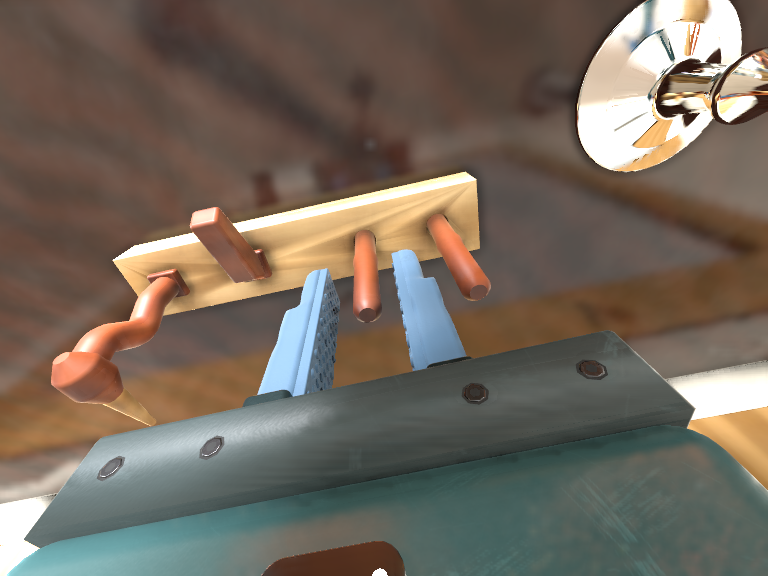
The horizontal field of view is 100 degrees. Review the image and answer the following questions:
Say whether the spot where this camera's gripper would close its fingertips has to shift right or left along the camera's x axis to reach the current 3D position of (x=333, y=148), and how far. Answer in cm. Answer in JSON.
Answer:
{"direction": "left", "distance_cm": 2.1}

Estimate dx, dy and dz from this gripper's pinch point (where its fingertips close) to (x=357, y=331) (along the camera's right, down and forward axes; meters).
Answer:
(-0.012, 0.040, 0.107)

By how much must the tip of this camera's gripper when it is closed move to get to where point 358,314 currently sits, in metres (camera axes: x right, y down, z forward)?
(-0.001, 0.015, -0.023)

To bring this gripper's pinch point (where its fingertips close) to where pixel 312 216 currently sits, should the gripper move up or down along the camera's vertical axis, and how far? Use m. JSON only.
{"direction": "up", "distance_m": 0.037}

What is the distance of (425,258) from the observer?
205mm

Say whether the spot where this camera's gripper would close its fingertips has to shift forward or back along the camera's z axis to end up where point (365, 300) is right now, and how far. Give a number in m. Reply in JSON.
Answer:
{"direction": "back", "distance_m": 0.023}

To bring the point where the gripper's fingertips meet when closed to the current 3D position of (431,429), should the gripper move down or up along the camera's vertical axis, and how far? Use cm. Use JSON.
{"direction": "down", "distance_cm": 2.8}

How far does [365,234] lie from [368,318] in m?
0.07

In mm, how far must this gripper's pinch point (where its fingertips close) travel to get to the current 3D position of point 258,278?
74

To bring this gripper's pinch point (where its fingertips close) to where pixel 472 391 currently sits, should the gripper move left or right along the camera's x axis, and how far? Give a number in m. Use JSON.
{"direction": "right", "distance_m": 0.025}

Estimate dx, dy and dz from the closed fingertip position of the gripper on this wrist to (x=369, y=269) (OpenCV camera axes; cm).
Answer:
(0.2, -0.4, -0.1)

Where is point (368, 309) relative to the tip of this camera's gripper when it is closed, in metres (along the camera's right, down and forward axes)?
(0.003, 0.013, -0.024)

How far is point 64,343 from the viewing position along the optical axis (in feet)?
0.81

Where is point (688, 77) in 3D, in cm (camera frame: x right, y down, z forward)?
(14.7, -10.1, 15.5)

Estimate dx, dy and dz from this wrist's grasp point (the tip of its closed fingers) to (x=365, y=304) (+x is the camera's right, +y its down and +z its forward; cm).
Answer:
(0.2, 1.1, -2.4)

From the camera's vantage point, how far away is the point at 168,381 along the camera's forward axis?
0.27m

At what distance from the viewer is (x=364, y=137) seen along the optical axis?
18.7 cm

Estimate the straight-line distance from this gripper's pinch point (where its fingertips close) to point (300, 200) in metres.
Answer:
0.08
